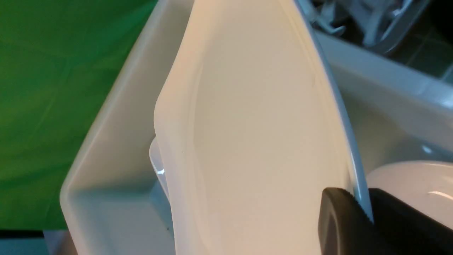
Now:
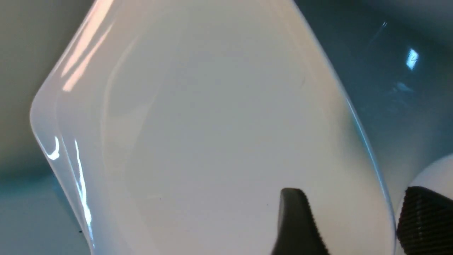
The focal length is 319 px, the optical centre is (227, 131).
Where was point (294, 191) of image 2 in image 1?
on the gripper
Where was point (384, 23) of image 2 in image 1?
[356, 105]
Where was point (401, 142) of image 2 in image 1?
[365, 166]
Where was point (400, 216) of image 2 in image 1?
on the gripper
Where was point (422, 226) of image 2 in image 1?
on the gripper
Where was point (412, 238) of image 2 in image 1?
on the gripper
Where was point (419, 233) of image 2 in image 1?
on the gripper
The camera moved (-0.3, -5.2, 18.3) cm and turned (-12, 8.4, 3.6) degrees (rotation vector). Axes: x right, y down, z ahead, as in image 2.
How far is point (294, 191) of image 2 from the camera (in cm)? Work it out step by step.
In image 1: it moves with the camera, so can't triangulate
Estimated depth ≈ 11.0 cm
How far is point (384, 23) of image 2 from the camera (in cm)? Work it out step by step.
In image 1: (356, 105)
Lens distortion: small
Corrected for the turn = (356, 105) rotated by (12, -8.4, -3.6) degrees = (304, 32)
Disparity in x = 304 - 384 = -80 px
Pixels from centre = 304 - 227 = 77 px
Depth = (focal length * move right - pixels from centre * move ahead) / disparity = (319 * (-0.3) - 77 * 18.3) / (-80) = (-95.7 - 1409.1) / (-80) = -1504.8 / (-80) = 18.8 cm
